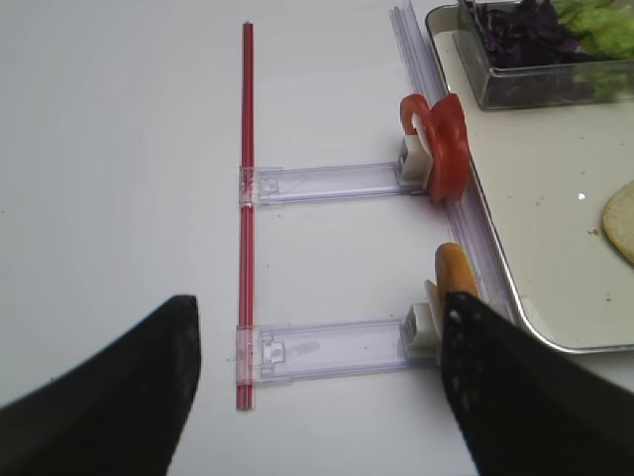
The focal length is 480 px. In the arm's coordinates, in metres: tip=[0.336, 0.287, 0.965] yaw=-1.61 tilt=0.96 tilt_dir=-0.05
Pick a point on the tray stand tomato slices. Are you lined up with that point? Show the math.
Tray stand tomato slices: at (441, 149)
Where the gripper would land if lowered vertically: (311, 452)
Offset right in the picture ≈ 0.094 m
Offset up in the picture ≈ 0.191 m
Picture right, in the arm's axes = (cos(yaw), sin(yaw)) = (cos(-1.61), sin(-1.61)) = (-0.039, -0.999)
Picture up, in the arm's axes = (-sin(yaw), cos(yaw)) = (0.999, -0.039)
Move = offset right × picture right + offset up × picture up = 0.094 × (-0.039, -0.999) + 0.191 × (0.999, -0.039) = (0.187, -0.101) m
Goal = tip + move = (0.336, 0.287) + (0.187, -0.101) = (0.523, 0.186) m
Distance to move = √(0.187² + (-0.101)²) = 0.213 m
Lined up (within 0.02 m)? 0.213 ≥ 0.02, so no
